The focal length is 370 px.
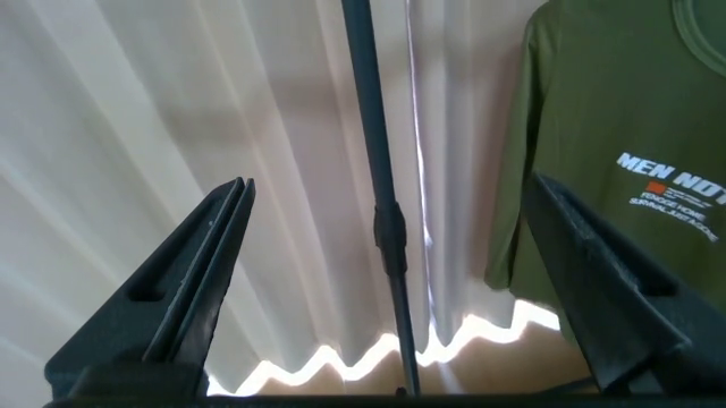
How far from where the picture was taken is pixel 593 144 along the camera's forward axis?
1.277 ft

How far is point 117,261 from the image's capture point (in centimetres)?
67.2

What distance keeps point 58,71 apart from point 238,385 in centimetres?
88.2

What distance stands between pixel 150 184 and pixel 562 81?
58.4 centimetres

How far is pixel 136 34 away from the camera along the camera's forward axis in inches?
17.39

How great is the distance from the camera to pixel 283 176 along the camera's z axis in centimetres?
59.7

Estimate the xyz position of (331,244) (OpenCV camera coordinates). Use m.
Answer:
(-0.057, 0.073, 0.711)

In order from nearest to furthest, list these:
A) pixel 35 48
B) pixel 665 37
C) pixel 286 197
pixel 665 37 < pixel 35 48 < pixel 286 197

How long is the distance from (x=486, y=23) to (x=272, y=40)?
277 mm

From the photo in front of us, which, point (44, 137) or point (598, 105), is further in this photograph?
point (44, 137)

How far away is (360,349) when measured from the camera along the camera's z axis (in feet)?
3.235

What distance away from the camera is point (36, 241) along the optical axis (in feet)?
2.016

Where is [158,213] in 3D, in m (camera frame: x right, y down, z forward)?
(-0.343, 0.012, 0.618)

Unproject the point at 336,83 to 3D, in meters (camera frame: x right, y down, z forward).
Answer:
(-0.035, -0.172, 0.512)

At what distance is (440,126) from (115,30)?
1.451 feet

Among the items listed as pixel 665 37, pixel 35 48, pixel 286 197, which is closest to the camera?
pixel 665 37

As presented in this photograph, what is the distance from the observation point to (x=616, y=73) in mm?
339

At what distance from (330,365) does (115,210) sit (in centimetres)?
68.4

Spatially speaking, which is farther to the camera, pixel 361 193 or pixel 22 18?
pixel 361 193

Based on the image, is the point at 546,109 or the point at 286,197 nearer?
the point at 546,109

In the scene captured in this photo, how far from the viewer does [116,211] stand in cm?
60.4

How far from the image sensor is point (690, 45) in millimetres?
299

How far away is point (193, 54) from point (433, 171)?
39.1cm
